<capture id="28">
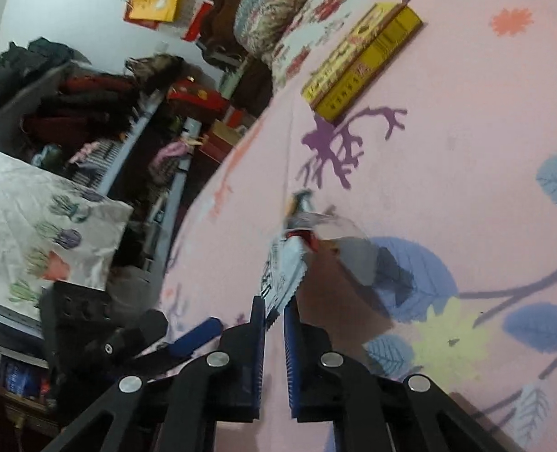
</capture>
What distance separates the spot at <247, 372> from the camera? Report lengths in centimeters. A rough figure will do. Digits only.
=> 8
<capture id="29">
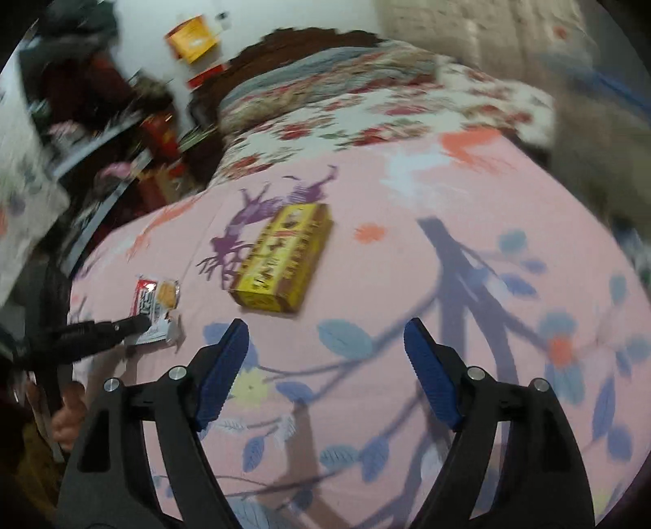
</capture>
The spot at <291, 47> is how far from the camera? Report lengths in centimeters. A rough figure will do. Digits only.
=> 154
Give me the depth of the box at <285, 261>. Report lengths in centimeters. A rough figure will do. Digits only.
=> 21
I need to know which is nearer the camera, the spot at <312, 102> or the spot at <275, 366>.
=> spot at <275, 366>
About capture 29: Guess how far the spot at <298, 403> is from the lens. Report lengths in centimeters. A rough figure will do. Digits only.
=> 15
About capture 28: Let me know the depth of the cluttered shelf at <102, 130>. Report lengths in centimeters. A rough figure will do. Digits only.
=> 141
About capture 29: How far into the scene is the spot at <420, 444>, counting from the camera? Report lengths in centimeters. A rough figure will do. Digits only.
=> 11
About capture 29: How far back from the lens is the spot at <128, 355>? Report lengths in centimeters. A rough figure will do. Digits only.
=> 21
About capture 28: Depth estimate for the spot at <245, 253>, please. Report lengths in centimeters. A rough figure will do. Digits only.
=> 27
